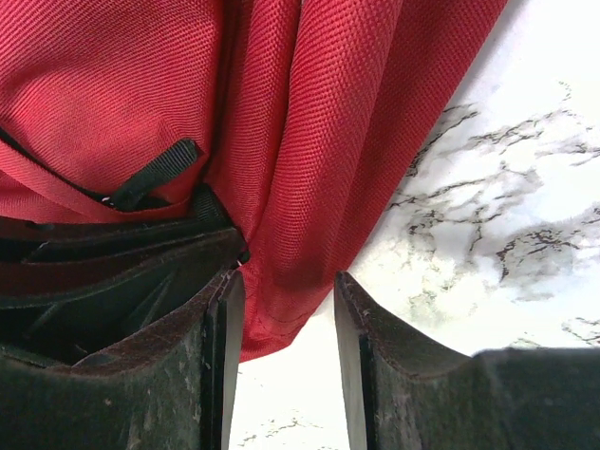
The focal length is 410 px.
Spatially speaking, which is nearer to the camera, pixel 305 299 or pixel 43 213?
pixel 305 299

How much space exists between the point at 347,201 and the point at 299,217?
0.024 meters

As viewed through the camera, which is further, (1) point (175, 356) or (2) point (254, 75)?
(2) point (254, 75)

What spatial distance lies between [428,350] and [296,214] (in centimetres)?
6.9

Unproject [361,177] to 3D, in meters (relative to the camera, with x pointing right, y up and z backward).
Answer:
(0.021, 0.017, -0.144)

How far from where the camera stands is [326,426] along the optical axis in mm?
226

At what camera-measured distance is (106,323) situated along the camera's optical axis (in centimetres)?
14.7

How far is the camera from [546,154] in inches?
4.98

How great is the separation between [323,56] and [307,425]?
0.675ft

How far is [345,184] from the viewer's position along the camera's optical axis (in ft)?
0.424

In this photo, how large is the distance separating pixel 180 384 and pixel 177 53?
104 mm

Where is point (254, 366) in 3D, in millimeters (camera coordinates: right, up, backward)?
(-27, -85, -247)

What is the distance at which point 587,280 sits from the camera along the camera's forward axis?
0.130 meters

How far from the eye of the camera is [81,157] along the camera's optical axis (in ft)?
0.522

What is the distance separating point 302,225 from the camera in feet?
0.449

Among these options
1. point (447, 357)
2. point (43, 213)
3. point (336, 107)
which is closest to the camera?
point (447, 357)

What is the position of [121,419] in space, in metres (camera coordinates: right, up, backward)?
(-0.023, -0.025, -0.053)

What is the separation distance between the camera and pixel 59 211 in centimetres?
19.6

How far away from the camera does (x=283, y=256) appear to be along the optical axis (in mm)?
149

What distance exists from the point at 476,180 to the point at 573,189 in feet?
0.095

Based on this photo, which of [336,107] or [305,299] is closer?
[336,107]

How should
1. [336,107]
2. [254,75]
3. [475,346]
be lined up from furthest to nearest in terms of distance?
[475,346] > [254,75] > [336,107]

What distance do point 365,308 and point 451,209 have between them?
0.066 meters
